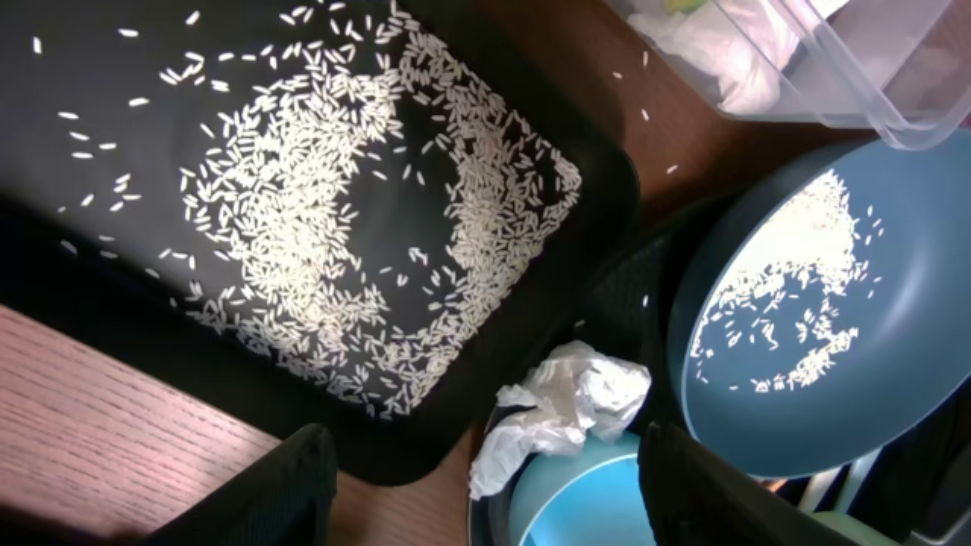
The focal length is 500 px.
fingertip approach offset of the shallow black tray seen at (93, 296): 104 mm
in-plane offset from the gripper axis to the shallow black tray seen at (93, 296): 161 mm left, 23 mm down
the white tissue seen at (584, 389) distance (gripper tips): 159 mm
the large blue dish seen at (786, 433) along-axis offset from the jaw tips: 160 mm
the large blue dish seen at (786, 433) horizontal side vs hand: Right
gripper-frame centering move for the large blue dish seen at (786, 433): 186 mm right, 150 mm down
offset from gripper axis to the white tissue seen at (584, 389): 48 mm right, 87 mm down
